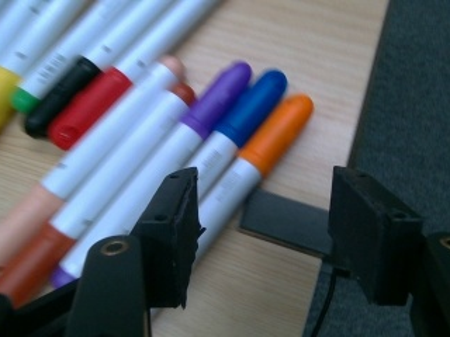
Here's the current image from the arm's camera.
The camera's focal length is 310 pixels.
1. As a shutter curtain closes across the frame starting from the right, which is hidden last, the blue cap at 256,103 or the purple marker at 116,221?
the purple marker
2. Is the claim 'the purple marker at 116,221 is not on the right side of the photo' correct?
yes
